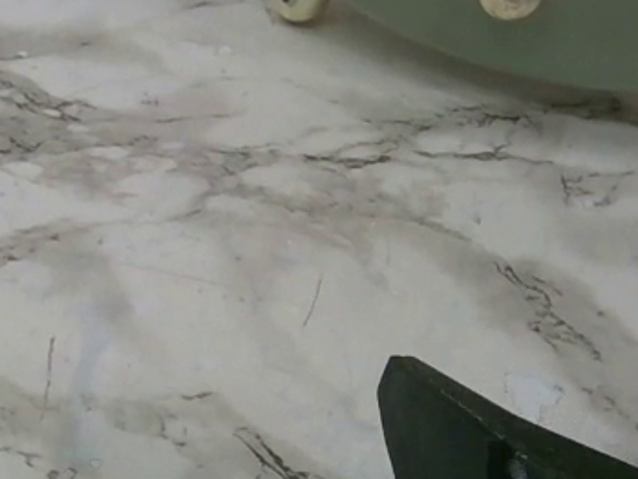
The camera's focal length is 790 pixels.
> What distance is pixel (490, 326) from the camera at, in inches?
around 10 inches
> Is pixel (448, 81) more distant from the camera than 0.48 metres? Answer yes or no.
no
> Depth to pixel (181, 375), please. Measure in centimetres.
around 23 centimetres
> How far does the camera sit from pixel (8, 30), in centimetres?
around 31 centimetres
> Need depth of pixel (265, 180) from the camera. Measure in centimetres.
around 28 centimetres
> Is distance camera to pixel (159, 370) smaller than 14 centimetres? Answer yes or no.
no
